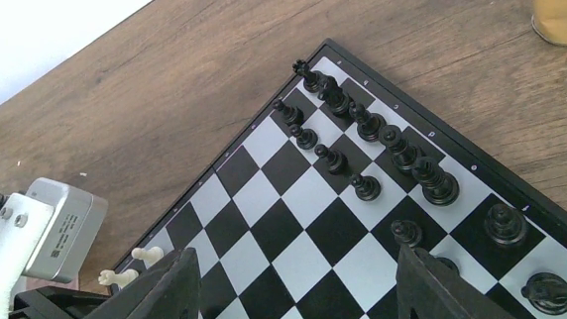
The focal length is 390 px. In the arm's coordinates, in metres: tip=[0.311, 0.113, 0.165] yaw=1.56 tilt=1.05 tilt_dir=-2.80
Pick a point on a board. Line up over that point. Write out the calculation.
Board: at (298, 254)
Going straight down, the gripper lands at: (442, 314)
Gap right in the image ≈ -0.079 m
Gap up in the image ≈ 0.036 m
Image right, in the arm's axes = (cos(yaw), sin(yaw)) = (cos(1.56), sin(1.56)) = (0.011, 1.000)
Image up, in the arm's axes = (-sin(yaw), cos(yaw)) = (-1.000, 0.011)
Move = gap right * image right + gap up * image up = -0.079 * (0.011, 1.000) + 0.036 * (-1.000, 0.011) = (-0.037, -0.079) m
New position = tip + move = (0.311, 0.113) + (-0.037, -0.079) = (0.274, 0.034) m
Distance to move = sqrt((-0.037)^2 + (-0.079)^2) = 0.087 m
Lined up to begin with (within 0.02 m)? 0.087 >= 0.02, so no
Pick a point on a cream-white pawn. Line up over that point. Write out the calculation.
Cream-white pawn: at (107, 278)
Going straight down, the gripper lands at: (442, 314)
Gap right in the image ≈ -0.233 m
Gap up in the image ≈ 0.028 m
Image right, in the arm's axes = (cos(yaw), sin(yaw)) = (cos(1.56), sin(1.56)) = (0.011, 1.000)
Image up, in the arm's axes = (-sin(yaw), cos(yaw)) = (-1.000, 0.011)
Move = gap right * image right + gap up * image up = -0.233 * (0.011, 1.000) + 0.028 * (-1.000, 0.011) = (-0.031, -0.233) m
New position = tip + move = (0.311, 0.113) + (-0.031, -0.233) = (0.280, -0.120) m
Distance to move = sqrt((-0.031)^2 + (-0.233)^2) = 0.235 m
Lined up to begin with (within 0.02 m)? 0.235 >= 0.02, so no
